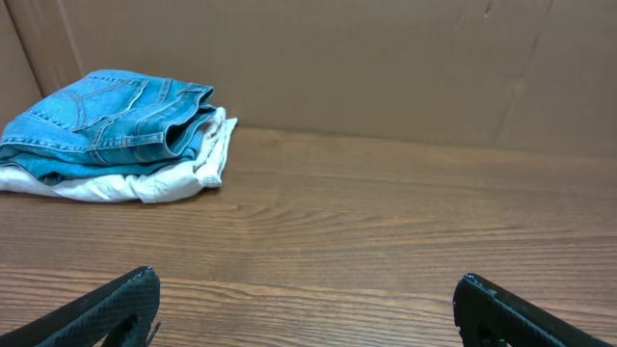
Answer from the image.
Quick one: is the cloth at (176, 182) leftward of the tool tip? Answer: Yep
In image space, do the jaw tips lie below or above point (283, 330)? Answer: Above.
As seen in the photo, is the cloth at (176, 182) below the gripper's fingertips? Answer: Nope.
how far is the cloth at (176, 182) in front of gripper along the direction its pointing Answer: 0.262 m forward.
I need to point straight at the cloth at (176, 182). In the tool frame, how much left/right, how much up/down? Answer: 0.160 m left; 0.102 m down.
